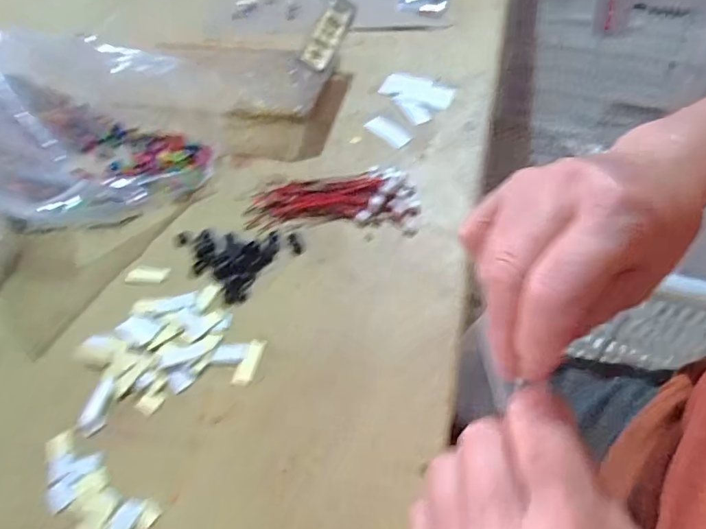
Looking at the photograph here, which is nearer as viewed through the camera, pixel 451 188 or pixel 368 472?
pixel 368 472

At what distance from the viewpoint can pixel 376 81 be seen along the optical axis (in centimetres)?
50.9

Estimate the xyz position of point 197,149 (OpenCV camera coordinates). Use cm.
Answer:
(-13.5, -10.3, 46.4)

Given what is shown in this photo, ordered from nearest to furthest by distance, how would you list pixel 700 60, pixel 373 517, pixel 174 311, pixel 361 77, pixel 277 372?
pixel 373 517 → pixel 277 372 → pixel 174 311 → pixel 361 77 → pixel 700 60

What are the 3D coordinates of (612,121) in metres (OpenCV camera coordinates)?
(0.521, -0.288, 0.954)

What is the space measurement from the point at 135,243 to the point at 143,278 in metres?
0.043

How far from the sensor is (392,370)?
1.071 ft

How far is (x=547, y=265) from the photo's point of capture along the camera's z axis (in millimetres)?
173

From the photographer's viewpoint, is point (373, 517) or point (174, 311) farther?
point (174, 311)

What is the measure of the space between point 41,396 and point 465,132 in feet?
1.225

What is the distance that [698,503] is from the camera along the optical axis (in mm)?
261

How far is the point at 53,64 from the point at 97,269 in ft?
0.625

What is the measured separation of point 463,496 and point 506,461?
0.069 ft

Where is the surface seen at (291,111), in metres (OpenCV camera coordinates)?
(-0.057, -0.146, 0.483)

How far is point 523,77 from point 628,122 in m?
0.229

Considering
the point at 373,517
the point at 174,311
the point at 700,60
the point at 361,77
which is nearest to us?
the point at 373,517

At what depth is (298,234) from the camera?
15.80 inches

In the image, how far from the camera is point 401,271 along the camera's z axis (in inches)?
14.66

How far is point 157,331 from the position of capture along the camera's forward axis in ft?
1.203

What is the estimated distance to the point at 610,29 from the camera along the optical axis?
82.7 cm

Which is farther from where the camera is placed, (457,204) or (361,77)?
(361,77)

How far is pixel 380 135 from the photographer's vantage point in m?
0.460

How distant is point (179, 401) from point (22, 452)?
9.0 cm
